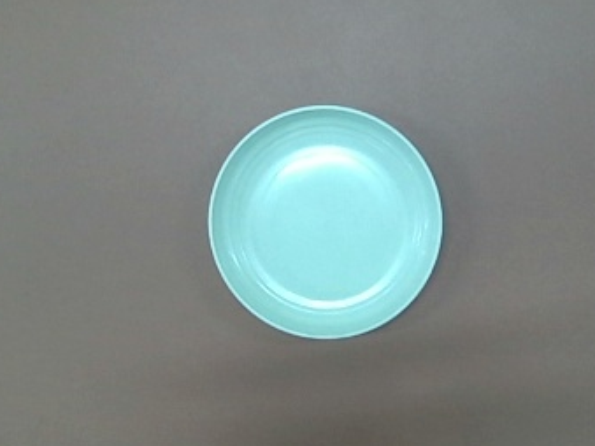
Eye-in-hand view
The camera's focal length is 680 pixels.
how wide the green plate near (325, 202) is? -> 0.196 metres
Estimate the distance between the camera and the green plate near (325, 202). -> 0.590 metres
